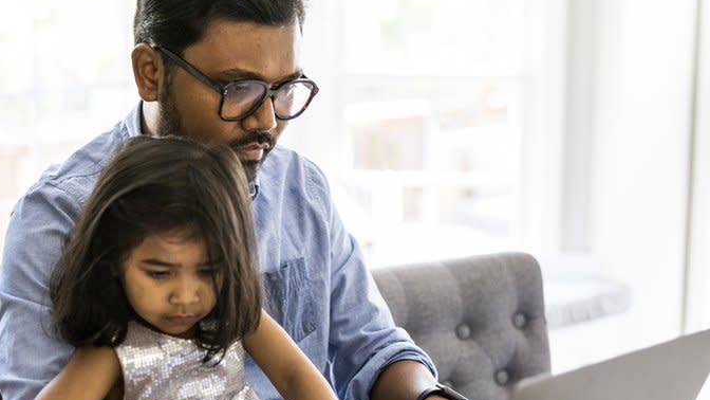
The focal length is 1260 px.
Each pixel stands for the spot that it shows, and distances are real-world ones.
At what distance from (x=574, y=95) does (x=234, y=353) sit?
8.71ft

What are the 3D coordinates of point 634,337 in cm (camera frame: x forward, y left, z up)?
(404, -89, -43)

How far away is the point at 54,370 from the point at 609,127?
2796 millimetres

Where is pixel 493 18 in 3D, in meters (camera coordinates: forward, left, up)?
(4.03, -0.44, 0.57)

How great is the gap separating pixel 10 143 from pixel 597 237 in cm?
184

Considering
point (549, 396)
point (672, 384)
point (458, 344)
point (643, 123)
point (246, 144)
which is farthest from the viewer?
point (643, 123)

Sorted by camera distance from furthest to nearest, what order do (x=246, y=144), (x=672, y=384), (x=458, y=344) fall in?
(x=458, y=344) > (x=246, y=144) > (x=672, y=384)

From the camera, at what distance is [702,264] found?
4013 mm

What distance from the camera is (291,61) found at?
1.70 meters

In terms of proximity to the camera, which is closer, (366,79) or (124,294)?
(124,294)

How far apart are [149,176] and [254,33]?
1.16 ft

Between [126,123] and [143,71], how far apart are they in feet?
0.29

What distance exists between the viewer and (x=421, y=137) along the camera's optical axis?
405 cm

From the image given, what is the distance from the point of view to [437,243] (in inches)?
161

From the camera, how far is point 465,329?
221 cm

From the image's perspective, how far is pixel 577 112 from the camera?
13.2 ft

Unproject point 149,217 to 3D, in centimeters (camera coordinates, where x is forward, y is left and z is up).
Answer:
(140, 23, -2)

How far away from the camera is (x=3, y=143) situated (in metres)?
3.63

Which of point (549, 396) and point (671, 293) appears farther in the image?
point (671, 293)

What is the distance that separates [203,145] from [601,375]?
0.59 metres

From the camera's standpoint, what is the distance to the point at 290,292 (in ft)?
5.99

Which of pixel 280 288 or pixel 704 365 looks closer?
pixel 704 365

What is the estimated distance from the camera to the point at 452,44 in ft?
13.2
